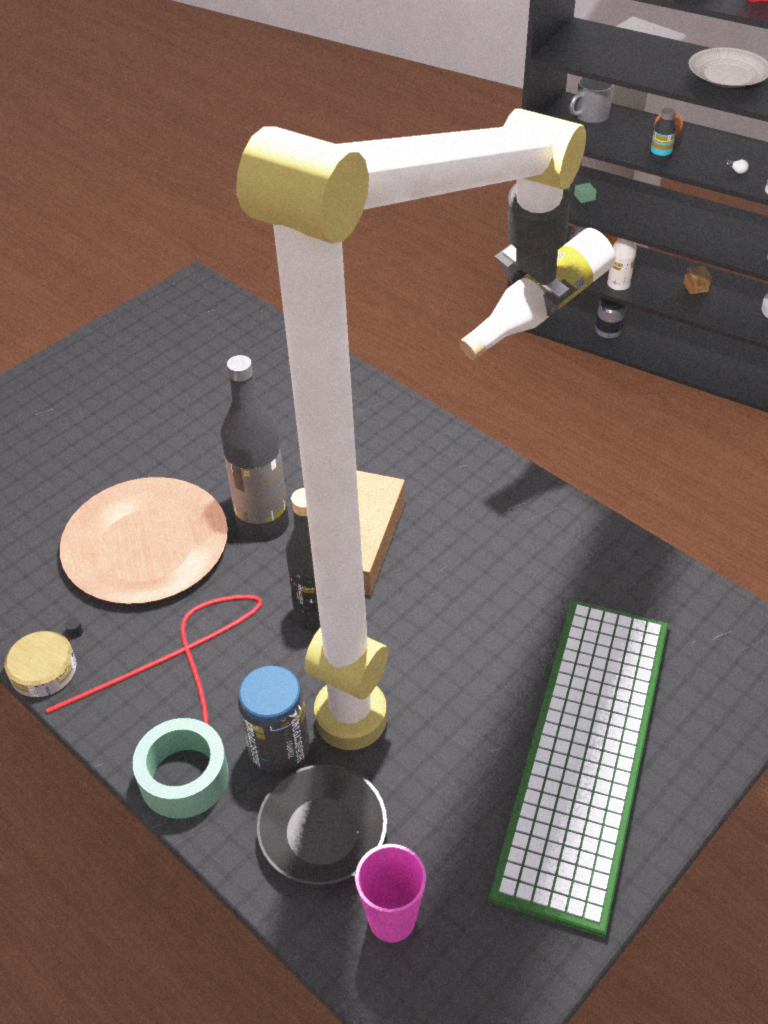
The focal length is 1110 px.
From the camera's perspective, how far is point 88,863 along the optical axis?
2.02 m

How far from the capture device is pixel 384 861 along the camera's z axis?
1184mm

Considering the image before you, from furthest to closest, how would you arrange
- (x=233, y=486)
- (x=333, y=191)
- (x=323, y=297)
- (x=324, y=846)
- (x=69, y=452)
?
(x=69, y=452)
(x=233, y=486)
(x=324, y=846)
(x=323, y=297)
(x=333, y=191)

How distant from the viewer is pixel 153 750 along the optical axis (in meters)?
1.33

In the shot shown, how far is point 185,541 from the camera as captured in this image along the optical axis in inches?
62.75

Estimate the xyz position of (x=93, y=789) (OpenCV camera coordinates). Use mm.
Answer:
(-554, 529, 2124)

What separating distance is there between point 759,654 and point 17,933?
1.35 meters

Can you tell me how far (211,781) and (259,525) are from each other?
1.333 ft

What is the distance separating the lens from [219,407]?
5.870 feet

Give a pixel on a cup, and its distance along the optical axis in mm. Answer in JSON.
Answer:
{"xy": [391, 888], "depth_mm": 1222}

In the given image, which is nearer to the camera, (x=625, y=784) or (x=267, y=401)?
(x=625, y=784)

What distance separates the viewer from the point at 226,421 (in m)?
1.46

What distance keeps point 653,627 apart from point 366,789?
0.44 metres

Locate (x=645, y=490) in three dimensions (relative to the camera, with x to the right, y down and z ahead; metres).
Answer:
(0.615, -0.051, 2.621)

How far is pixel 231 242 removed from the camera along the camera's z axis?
131.20 inches

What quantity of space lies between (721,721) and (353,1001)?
0.56m

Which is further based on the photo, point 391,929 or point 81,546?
point 81,546

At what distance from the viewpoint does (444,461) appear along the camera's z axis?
5.571ft
